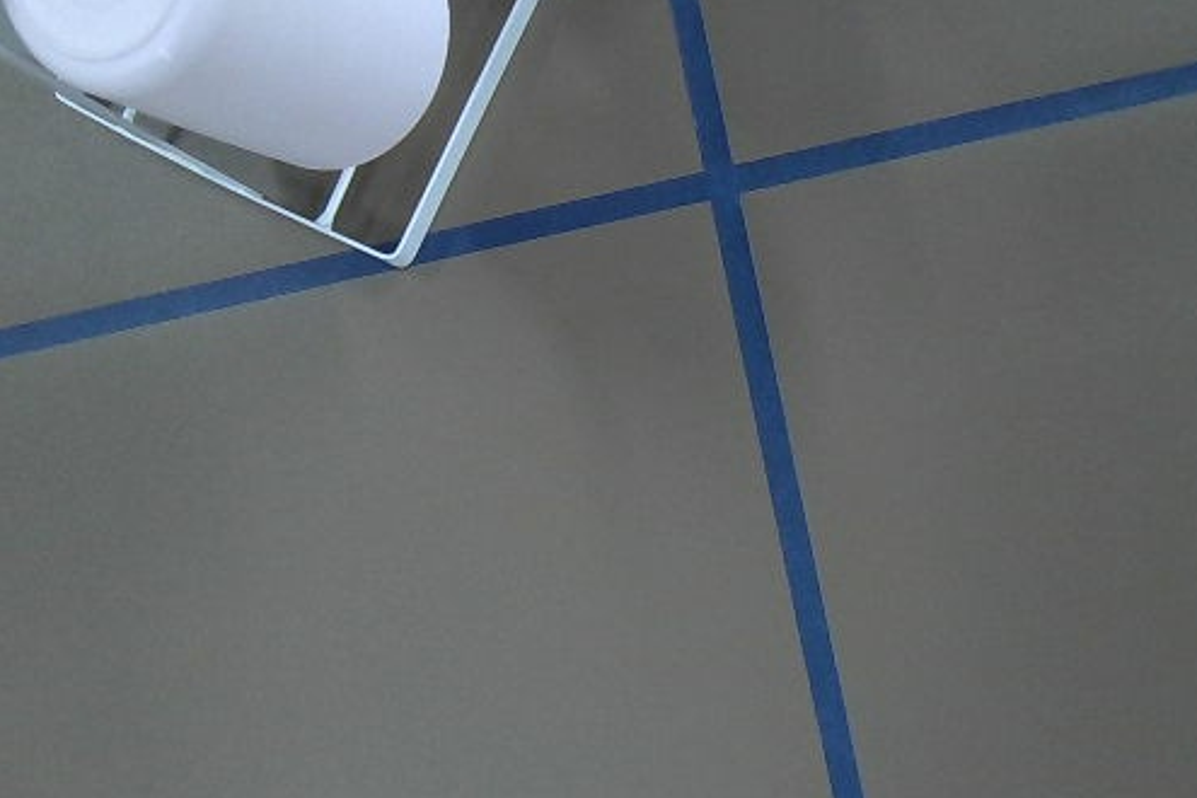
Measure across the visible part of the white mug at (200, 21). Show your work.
Real size ≈ 9.9 cm
Edge pixels: (13, 21), (448, 21)
Apparent size = 448 − 13 = 435 px
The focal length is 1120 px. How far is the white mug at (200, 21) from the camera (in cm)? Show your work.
Distance = focal length × real size ÷ apparent size = 1120 × 9.9 ÷ 435 = 25.5 cm
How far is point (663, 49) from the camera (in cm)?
38.2
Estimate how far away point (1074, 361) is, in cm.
37.2
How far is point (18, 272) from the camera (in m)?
0.396
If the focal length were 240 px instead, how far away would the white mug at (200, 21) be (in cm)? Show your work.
Distance = focal length × real size ÷ apparent size = 240 × 9.9 ÷ 435 = 5.5 cm
